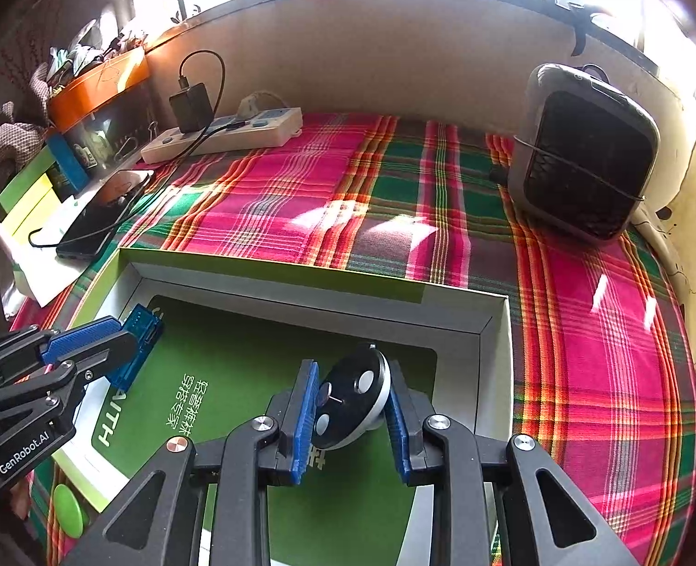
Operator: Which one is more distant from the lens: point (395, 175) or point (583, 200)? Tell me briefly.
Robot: Point (395, 175) is further.
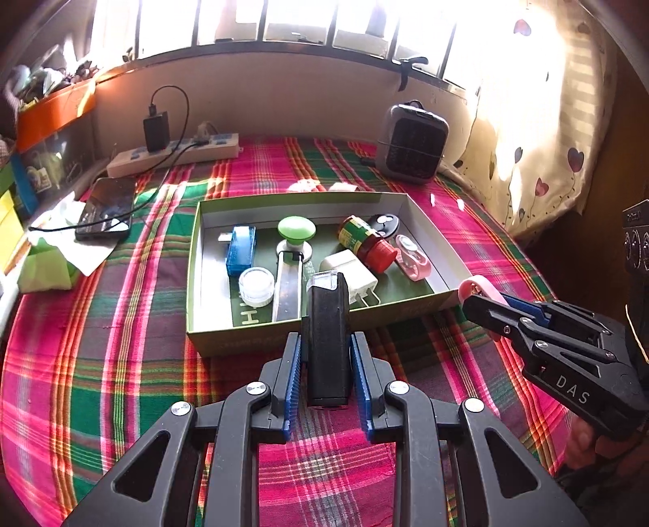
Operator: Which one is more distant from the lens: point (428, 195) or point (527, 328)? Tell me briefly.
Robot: Point (428, 195) is further.
